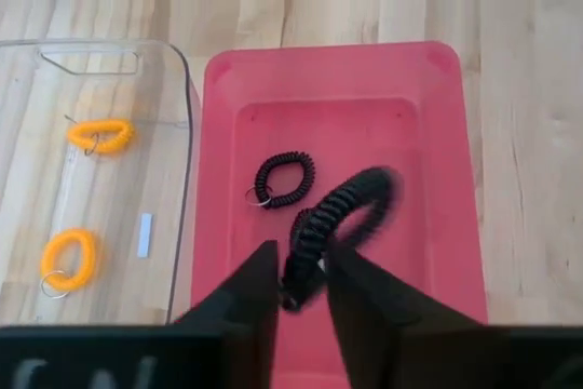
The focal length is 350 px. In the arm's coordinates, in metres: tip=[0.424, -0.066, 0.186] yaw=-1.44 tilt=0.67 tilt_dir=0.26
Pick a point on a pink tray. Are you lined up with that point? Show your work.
Pink tray: at (442, 162)
Spot straight below the gripper: (304, 258)
Gap right in the image ~ 0.107 m
Gap up in the image ~ 0.095 m
Image right, in the arm's axes = (cos(yaw), sin(yaw)) = (cos(-1.44), sin(-1.44)) = (0.130, -0.991)
Image up, in the arm's axes = (-sin(yaw), cos(yaw)) = (0.991, 0.130)
Move = gap right * image right + gap up * image up = 0.107 * (0.130, -0.991) + 0.095 * (0.991, 0.130) = (0.108, -0.094) m
Goal = tip + move = (0.424, -0.066) + (0.108, -0.094) = (0.532, -0.160) m
Distance to move = sqrt(0.108**2 + (-0.094)**2) = 0.143 m
Lined up (within 0.02 m)? 0.143 >= 0.02, so no
